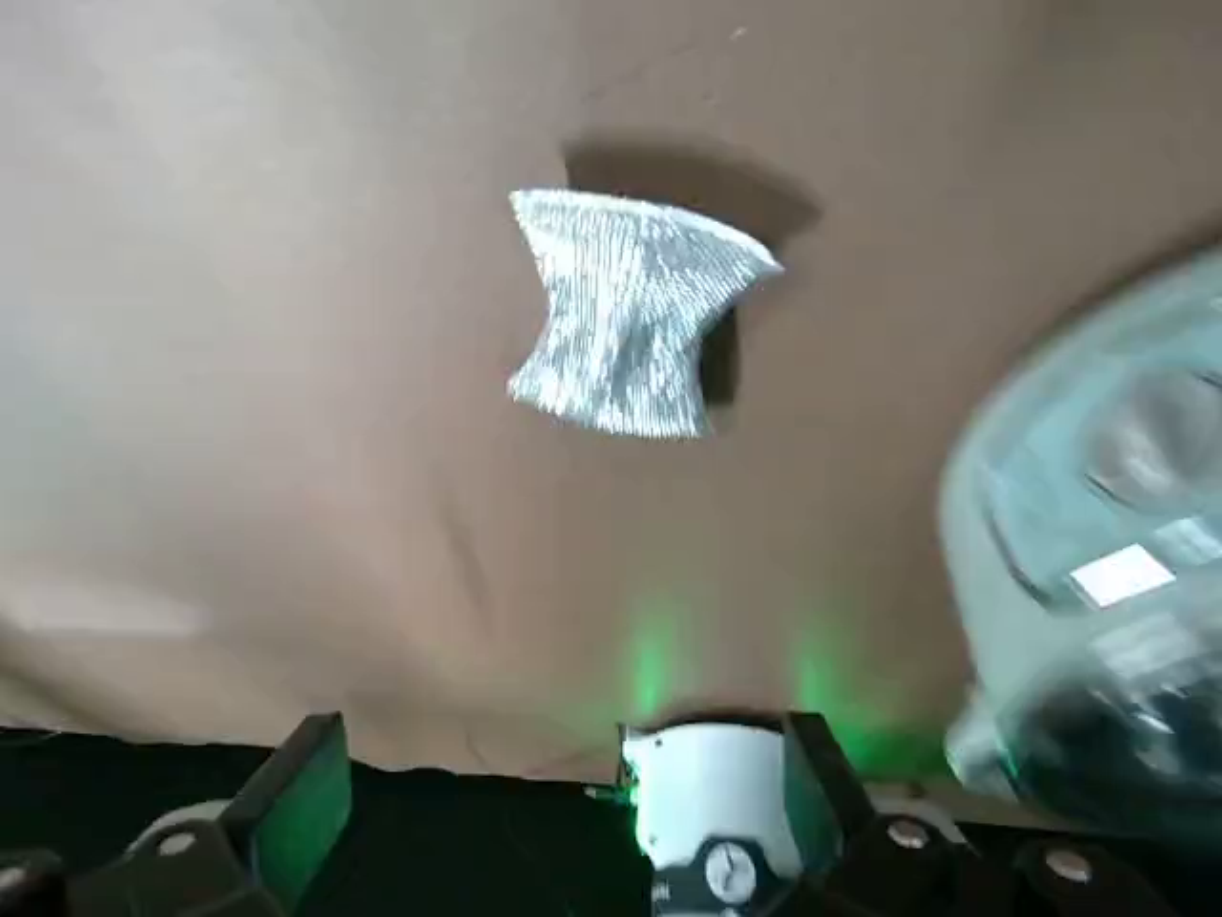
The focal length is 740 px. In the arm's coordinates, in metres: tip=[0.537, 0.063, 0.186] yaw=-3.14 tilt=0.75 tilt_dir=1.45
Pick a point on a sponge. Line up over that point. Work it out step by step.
Sponge: at (631, 318)
Spot straight below the gripper: (638, 274)
Offset right in the image ≈ -0.003 m
Offset up in the image ≈ -0.021 m
Image right, in the arm's axes = (cos(yaw), sin(yaw)) = (cos(-3.14), sin(-3.14)) = (-1.000, -0.002)
Image up, in the arm's axes = (-sin(yaw), cos(yaw)) = (0.002, -1.000)
Move = offset right * image right + offset up * image up = -0.003 * (-1.000, -0.002) + (-0.021) * (0.002, -1.000) = (0.003, 0.021) m
New position = tip + move = (0.537, 0.063) + (0.003, 0.021) = (0.540, 0.084) m
Distance to move = sqrt(0.003^2 + 0.021^2) = 0.021 m
Lined up before the move (within 0.02 m)? 0.021 >= 0.02, so no
